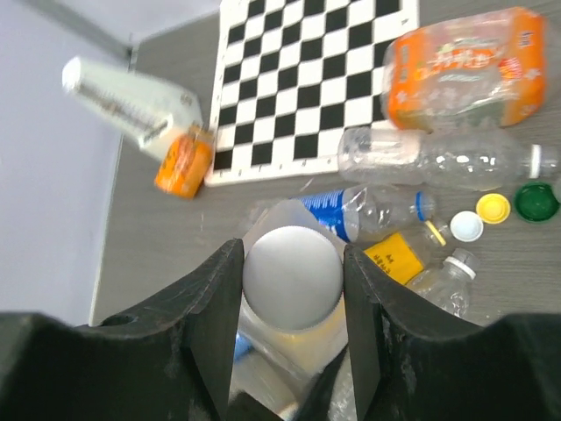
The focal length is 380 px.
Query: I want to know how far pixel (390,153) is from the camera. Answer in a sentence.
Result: Pixel (390,153) is at a depth of 39.7 cm.
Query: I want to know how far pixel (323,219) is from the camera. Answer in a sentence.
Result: Pixel (323,219) is at a depth of 41.8 cm.
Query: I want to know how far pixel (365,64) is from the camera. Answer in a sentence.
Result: Pixel (365,64) is at a depth of 48.9 cm.
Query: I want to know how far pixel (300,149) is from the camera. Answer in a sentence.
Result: Pixel (300,149) is at a depth of 51.9 cm.
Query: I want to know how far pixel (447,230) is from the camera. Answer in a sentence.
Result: Pixel (447,230) is at a depth of 38.1 cm.
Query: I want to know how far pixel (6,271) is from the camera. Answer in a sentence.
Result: Pixel (6,271) is at a depth of 66.0 cm.
